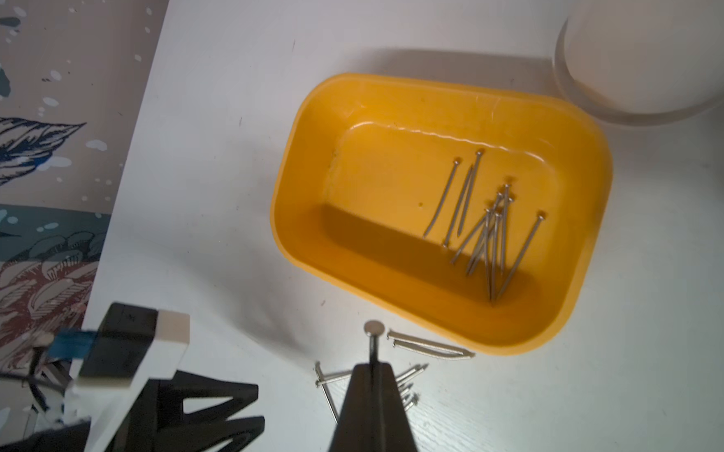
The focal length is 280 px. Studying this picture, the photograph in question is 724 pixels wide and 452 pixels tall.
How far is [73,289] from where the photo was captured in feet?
1.684

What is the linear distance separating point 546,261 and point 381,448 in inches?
8.48

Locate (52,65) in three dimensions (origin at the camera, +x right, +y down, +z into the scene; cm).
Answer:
(-44.5, -21.6, 41.0)

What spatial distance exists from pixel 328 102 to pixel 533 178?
0.631 feet

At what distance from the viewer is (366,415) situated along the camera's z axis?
0.072 metres

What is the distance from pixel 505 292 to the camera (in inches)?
9.14

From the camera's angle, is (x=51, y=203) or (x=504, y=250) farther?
(x=51, y=203)

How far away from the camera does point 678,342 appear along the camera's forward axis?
0.620ft

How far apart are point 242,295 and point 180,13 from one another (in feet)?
1.410

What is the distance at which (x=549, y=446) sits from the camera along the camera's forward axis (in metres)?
0.215

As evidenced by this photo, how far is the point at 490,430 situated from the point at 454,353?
0.061 meters

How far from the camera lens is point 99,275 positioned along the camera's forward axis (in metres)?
0.473

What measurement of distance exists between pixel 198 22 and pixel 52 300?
0.498m

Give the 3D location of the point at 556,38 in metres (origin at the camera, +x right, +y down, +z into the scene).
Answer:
(0.170, -0.152, 0.231)

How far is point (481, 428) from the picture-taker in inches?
9.23

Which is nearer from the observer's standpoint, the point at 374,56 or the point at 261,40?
the point at 374,56

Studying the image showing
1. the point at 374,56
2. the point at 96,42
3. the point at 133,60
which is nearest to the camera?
the point at 374,56

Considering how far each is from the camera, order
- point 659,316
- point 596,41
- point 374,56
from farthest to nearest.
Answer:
point 374,56
point 659,316
point 596,41

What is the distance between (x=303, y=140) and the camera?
0.264 m

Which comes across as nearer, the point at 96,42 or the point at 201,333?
the point at 201,333

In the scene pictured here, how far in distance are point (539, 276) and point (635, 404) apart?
0.102 m

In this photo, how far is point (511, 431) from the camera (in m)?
0.226

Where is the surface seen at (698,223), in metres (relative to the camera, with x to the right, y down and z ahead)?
(0.240, -0.002, 0.189)
